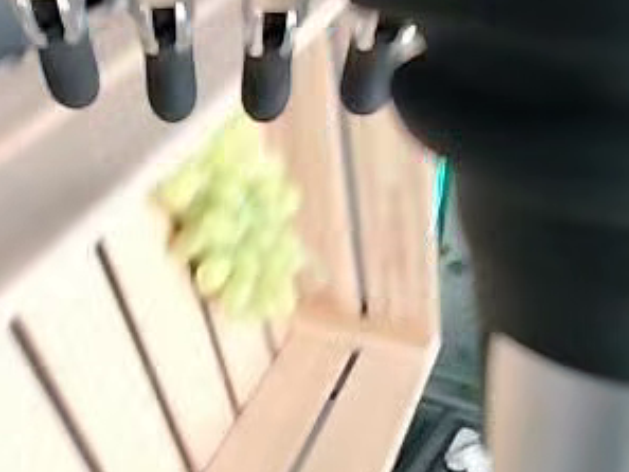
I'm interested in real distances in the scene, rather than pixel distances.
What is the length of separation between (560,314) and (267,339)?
1.741ft

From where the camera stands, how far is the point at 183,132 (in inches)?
9.80

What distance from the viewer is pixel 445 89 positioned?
2.76 inches

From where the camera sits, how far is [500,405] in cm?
8.3

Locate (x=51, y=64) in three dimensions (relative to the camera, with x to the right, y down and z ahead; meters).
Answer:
(-0.058, -0.037, 0.144)

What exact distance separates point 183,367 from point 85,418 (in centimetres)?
10.1

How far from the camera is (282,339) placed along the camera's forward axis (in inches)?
24.28

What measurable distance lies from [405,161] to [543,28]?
0.465 meters

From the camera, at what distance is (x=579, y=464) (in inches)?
3.05

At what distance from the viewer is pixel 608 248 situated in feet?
0.213

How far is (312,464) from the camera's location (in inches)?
20.58

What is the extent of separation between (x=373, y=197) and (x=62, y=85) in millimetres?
416

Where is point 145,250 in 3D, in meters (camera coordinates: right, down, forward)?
(-0.111, 0.010, 0.423)

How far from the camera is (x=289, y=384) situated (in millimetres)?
584

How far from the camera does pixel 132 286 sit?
413mm

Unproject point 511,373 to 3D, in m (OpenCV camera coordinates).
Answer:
(0.023, 0.016, 0.080)
